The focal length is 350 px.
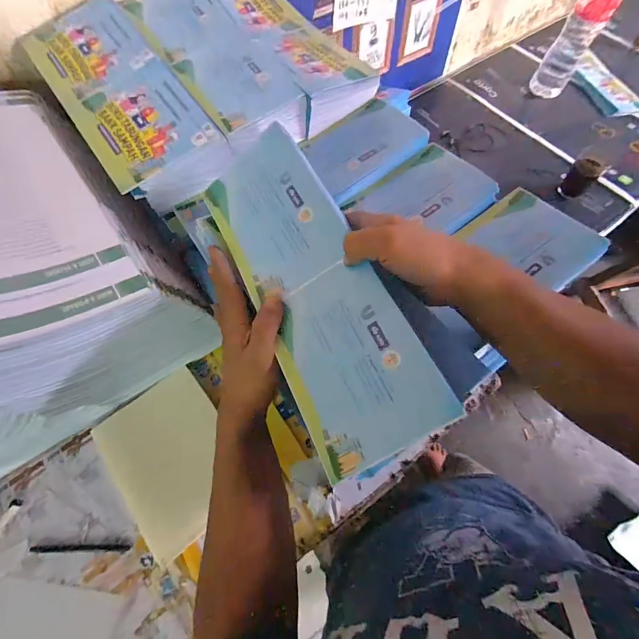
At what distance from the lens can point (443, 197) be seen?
1.265 ft

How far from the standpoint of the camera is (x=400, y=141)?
1.382 feet

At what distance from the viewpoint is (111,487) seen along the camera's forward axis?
1.699ft

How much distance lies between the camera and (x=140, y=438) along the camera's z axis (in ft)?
1.923

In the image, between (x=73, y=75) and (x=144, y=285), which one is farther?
(x=73, y=75)

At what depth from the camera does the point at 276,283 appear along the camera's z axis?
318 mm

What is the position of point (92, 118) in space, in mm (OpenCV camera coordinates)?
(-259, -231, 393)

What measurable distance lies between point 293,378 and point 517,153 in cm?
87.0

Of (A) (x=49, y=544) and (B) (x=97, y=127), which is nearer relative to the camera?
(B) (x=97, y=127)

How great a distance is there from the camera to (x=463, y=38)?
0.937m

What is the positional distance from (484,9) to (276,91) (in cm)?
92.0

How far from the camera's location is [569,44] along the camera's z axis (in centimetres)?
82.6

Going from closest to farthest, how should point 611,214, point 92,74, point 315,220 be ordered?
point 315,220
point 92,74
point 611,214

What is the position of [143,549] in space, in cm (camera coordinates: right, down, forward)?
(-23.7, 30.9, 48.6)

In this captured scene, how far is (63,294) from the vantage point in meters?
0.306

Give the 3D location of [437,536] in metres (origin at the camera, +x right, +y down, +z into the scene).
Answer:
(0.114, 0.209, 0.342)

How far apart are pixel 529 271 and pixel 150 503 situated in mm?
587

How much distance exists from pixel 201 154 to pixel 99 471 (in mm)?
469

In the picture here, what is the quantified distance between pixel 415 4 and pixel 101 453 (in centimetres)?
110.9

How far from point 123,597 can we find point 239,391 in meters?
0.385

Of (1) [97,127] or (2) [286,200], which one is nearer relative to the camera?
(2) [286,200]

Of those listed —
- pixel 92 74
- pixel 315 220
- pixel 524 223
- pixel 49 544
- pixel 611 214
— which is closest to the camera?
pixel 315 220

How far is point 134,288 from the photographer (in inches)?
12.76
